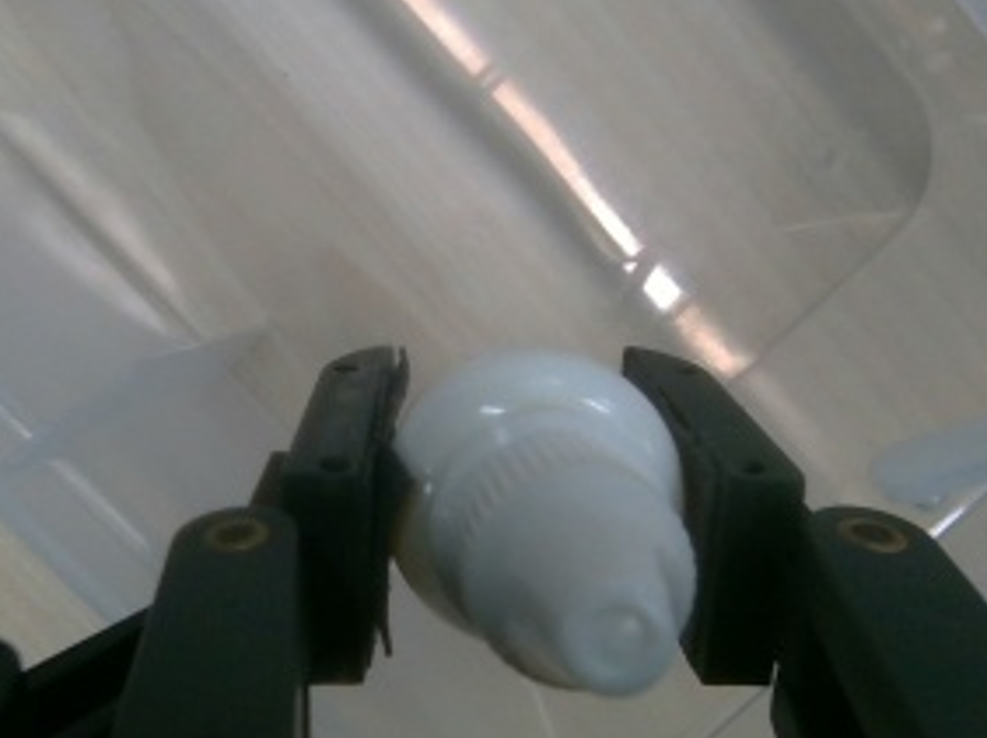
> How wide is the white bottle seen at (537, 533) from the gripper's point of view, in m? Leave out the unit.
0.030
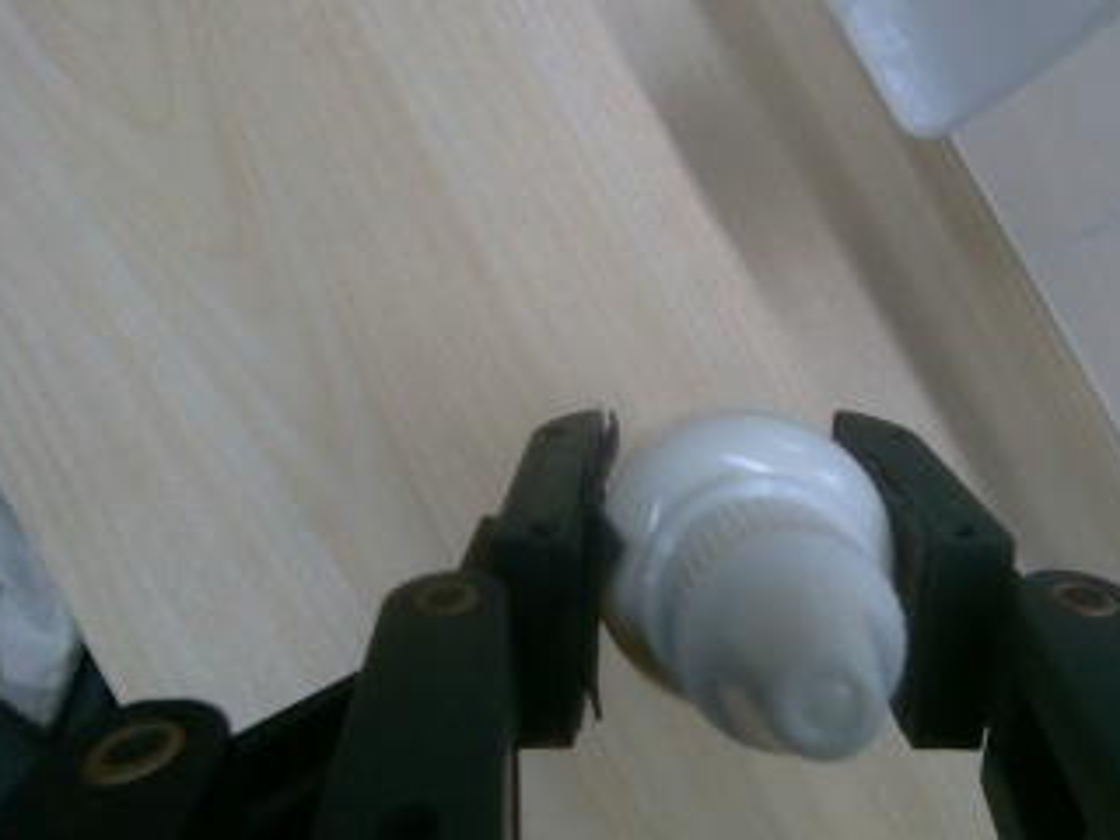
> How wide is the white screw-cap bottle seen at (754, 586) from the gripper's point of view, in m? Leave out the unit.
0.030
